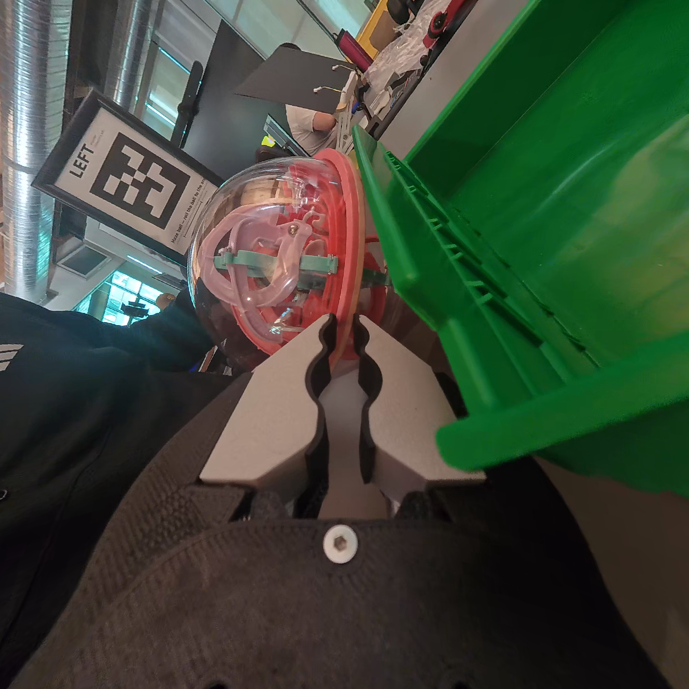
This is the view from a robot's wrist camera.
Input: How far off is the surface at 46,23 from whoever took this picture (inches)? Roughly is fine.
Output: 87 inches.
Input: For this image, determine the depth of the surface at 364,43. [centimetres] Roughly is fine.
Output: 142 centimetres.
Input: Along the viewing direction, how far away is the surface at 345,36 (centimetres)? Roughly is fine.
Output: 116 centimetres.
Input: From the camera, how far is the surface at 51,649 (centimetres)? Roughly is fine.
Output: 4 centimetres.
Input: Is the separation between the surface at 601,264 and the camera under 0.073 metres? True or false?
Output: False.
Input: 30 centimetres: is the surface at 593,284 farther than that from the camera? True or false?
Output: False.
